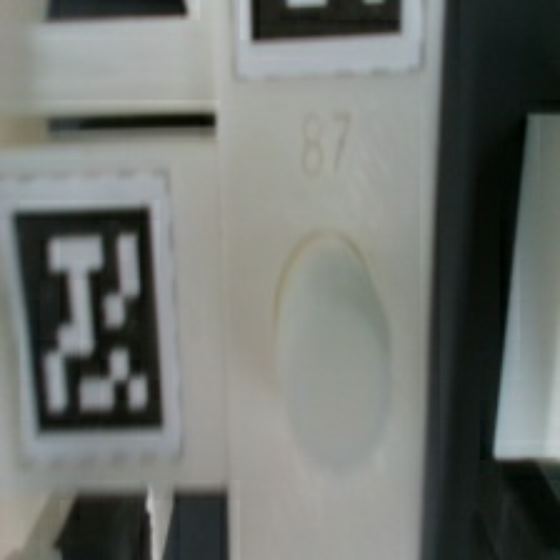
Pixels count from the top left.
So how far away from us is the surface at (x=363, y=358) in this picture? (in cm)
Estimated at 4.5 centimetres.
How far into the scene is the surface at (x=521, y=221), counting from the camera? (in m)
Estimated at 0.153 metres.
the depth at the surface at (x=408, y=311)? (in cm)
About 5.6 centimetres from the camera.
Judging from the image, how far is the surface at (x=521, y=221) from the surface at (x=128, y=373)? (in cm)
My estimate is 15.0 centimetres.
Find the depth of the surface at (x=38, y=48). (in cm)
Approximately 6.1 centimetres.
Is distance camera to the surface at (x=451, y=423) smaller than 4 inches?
no
